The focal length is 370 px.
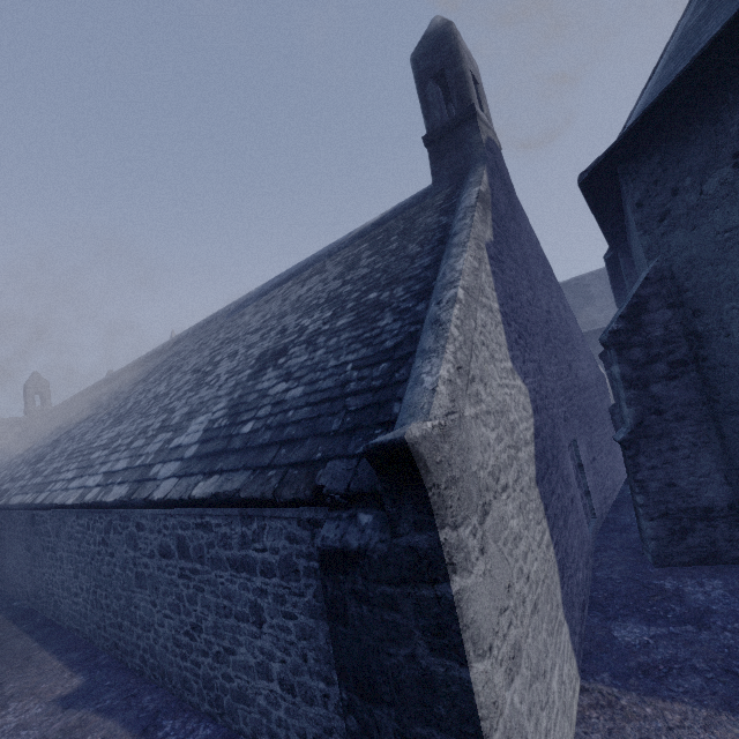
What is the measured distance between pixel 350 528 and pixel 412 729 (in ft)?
4.42

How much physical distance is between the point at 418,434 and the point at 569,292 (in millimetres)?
41491

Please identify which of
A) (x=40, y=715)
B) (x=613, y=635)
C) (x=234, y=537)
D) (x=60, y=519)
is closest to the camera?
(x=234, y=537)

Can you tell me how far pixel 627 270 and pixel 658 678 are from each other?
37.8 ft

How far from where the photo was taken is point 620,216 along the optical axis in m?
9.85

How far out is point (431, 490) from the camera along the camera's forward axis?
2447 millimetres

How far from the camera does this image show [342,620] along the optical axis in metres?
2.95

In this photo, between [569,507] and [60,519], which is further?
[60,519]

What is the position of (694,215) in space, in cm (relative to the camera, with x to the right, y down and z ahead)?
(520, -247, 591)

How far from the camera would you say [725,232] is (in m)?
5.50

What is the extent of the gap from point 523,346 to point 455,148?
17.7 ft

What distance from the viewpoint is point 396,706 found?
2.60 m

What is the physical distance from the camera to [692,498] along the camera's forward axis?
6176 millimetres

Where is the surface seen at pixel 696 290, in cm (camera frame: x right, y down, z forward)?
(541, -131, 610)

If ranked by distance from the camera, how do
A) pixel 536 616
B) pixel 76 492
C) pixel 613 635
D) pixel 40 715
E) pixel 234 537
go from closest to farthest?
1. pixel 536 616
2. pixel 234 537
3. pixel 613 635
4. pixel 40 715
5. pixel 76 492

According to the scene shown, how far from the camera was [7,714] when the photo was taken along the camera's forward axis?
5.74 metres

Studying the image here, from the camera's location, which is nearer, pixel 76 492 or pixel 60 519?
pixel 76 492

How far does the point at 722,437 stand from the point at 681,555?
6.88 ft

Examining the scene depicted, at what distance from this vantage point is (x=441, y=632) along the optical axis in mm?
2426

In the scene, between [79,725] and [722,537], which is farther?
[722,537]

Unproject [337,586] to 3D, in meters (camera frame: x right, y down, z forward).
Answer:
(-0.25, 1.74, 2.97)

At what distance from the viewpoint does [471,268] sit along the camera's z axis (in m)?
4.59

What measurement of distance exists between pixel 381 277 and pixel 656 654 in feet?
21.0
